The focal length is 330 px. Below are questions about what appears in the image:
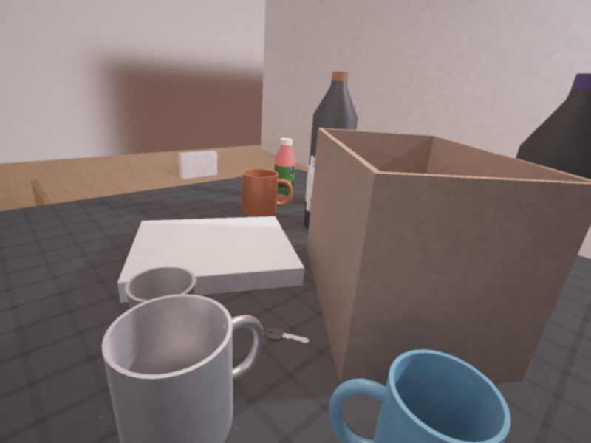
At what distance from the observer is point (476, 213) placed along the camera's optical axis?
272 millimetres

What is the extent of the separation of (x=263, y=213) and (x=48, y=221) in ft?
1.394

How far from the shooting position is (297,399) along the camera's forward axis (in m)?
0.315

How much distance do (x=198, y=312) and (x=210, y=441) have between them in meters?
0.100

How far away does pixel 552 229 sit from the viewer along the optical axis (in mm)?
284

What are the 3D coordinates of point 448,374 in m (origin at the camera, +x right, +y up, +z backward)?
(0.115, -0.115, -0.247)

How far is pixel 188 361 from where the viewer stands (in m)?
0.317

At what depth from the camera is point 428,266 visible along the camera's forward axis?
11.35 inches

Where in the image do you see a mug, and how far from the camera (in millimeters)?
(261, 192), 724 millimeters

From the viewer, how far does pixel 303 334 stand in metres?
0.398

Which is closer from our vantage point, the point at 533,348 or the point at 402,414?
the point at 402,414

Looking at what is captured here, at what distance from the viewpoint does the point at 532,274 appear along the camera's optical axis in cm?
30.1

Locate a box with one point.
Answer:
(217, 254)

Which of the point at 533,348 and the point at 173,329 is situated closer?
the point at 173,329

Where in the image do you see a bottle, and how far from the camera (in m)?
[284, 167], 0.824 m

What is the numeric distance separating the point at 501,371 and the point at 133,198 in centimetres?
79.1

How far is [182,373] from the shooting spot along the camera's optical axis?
21.3 centimetres

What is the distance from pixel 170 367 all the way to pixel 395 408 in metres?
0.213

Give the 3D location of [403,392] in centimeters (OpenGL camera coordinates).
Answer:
(8.5, -13.5, -25.8)
